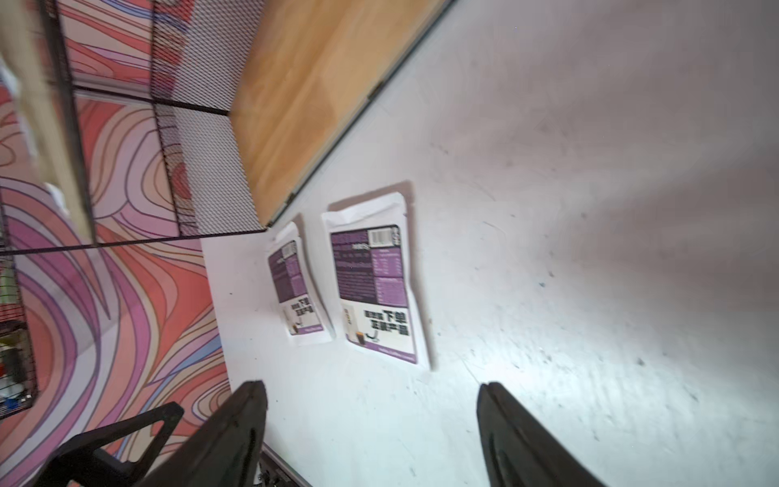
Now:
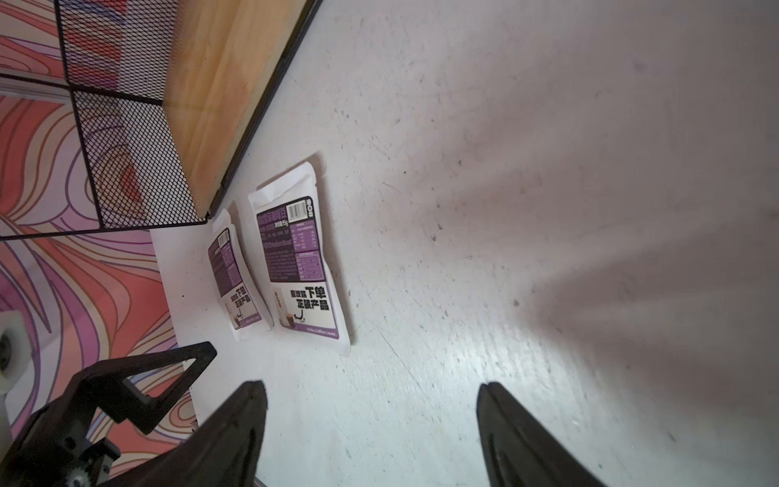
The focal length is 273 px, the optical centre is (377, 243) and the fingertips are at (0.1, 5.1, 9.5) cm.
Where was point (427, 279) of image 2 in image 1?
[528, 322]
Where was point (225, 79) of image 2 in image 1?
[309, 102]
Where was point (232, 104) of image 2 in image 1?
[314, 126]
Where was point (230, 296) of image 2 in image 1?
[291, 304]
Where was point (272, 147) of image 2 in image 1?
[350, 169]
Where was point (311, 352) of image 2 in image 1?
[379, 370]
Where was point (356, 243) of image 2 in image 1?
[445, 274]
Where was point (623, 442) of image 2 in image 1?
out of view
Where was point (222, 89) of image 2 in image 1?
[304, 111]
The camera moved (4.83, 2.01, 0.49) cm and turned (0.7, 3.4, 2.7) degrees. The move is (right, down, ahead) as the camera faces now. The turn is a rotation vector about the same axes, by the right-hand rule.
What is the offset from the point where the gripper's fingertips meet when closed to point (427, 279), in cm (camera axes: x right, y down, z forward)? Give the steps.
Match in image 1: (528, 322)
Lens distortion: small
Without the rotation = (528, 322) rotated by (-0.7, -3.4, -2.7) degrees = (511, 317)
Shift in x = 511 - 427 = 84 px
Pixels from centre = 511 - 377 = 134 px
Depth = (focal length * move right - pixels from centre * move ahead) / shift = (273 * 4.83 - 134 * 0.49) / 84 = (1318.59 - 65.66) / 84 = 1252.93 / 84 = 14.9 cm
Right of the camera ≈ 2.7 cm
Down from the camera ≈ 1.8 cm
From the fingertips = (right, down, depth) - fingertips = (2.7, 1.8, 14.9) - (0.1, 5.1, 9.5) = (2.6, -3.3, 5.4) cm
Would the fingertips close on that exact spot? no
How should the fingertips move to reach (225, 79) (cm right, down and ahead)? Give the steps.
Match in image 1: (309, 102)
Lens distortion: small
Without the rotation = (309, 102) rotated by (-0.7, -3.4, -2.7) degrees = (285, 108)
Shift in x = 285 - 225 = 60 px
Pixels from centre = 285 - 377 = -92 px
Depth = (focal length * move right - pixels from centre * move ahead) / shift = (273 * 4.83 - (-92) * 0.49) / 60 = (1318.59 - (-45.08)) / 60 = 1363.67 / 60 = 22.7 cm
Right of the camera ≈ -12.6 cm
Down from the camera ≈ -12.7 cm
From the fingertips = (right, down, depth) - fingertips = (-12.6, -12.7, 22.7) - (0.1, 5.1, 9.5) = (-12.7, -17.8, 13.2) cm
Would the fingertips close on that exact spot? no
